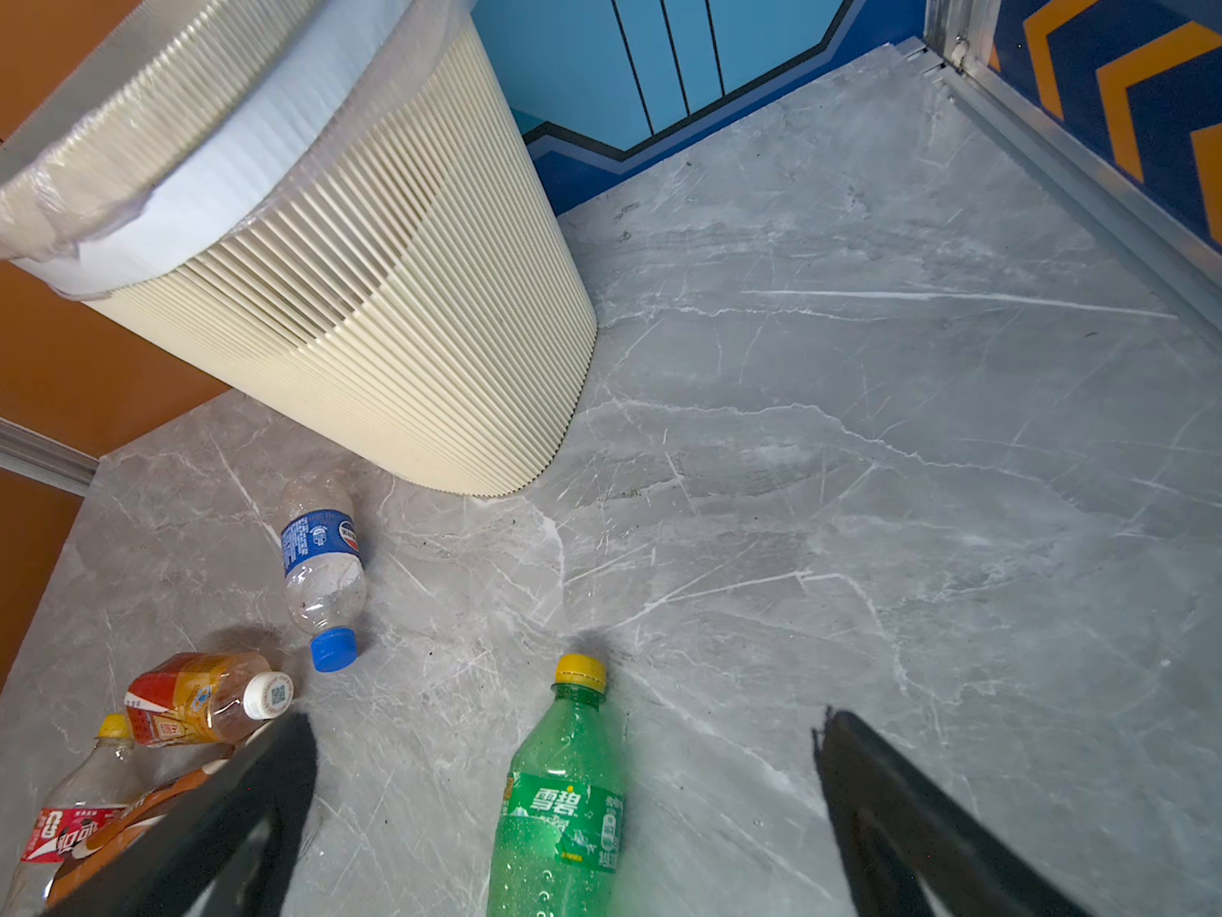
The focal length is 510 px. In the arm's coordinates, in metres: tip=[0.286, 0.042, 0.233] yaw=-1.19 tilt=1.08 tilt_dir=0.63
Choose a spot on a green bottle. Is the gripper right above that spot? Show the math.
Green bottle: at (559, 832)
Spot straight below the gripper: (746, 767)
Error right in the image: about -0.082 m
Error up in the image: about -0.023 m
Image right, in the arm's axes = (cos(yaw), sin(yaw)) = (cos(-1.19), sin(-1.19)) = (0.372, -0.928)
Image up, in the arm's axes = (-sin(yaw), cos(yaw)) = (0.928, 0.372)
Move = error right * image right + error up * image up = -0.082 * (0.372, -0.928) + (-0.023) * (0.928, 0.372) = (-0.052, 0.068) m
New position = tip + move = (0.286, 0.042) + (-0.052, 0.068) = (0.234, 0.110) m
Length of the move = sqrt((-0.052)^2 + 0.068^2) = 0.086 m
Lined up (within 0.02 m)? 0.086 >= 0.02, so no
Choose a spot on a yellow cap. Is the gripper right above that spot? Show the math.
Yellow cap: at (579, 670)
Spot straight below the gripper: (746, 767)
Error right in the image: about -0.080 m
Error up in the image: about 0.047 m
Image right, in the arm's axes = (cos(yaw), sin(yaw)) = (cos(-1.19), sin(-1.19)) = (0.372, -0.928)
Image up, in the arm's axes = (-sin(yaw), cos(yaw)) = (0.928, 0.372)
Move = error right * image right + error up * image up = -0.080 * (0.372, -0.928) + 0.047 * (0.928, 0.372) = (0.014, 0.092) m
New position = tip + move = (0.286, 0.042) + (0.014, 0.092) = (0.300, 0.134) m
Length of the move = sqrt(0.014^2 + 0.092^2) = 0.093 m
Lined up (within 0.02 m)? 0.093 >= 0.02, so no
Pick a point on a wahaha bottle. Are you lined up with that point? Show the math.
Wahaha bottle: at (324, 584)
Spot straight below the gripper: (746, 767)
Error right in the image: about -0.280 m
Error up in the image: about 0.118 m
Image right, in the arm's axes = (cos(yaw), sin(yaw)) = (cos(-1.19), sin(-1.19)) = (0.372, -0.928)
Image up, in the arm's axes = (-sin(yaw), cos(yaw)) = (0.928, 0.372)
Move = error right * image right + error up * image up = -0.280 * (0.372, -0.928) + 0.118 * (0.928, 0.372) = (0.005, 0.304) m
New position = tip + move = (0.286, 0.042) + (0.005, 0.304) = (0.291, 0.346) m
Length of the move = sqrt(0.005^2 + 0.304^2) = 0.304 m
Lined up (within 0.02 m)? 0.304 >= 0.02, so no
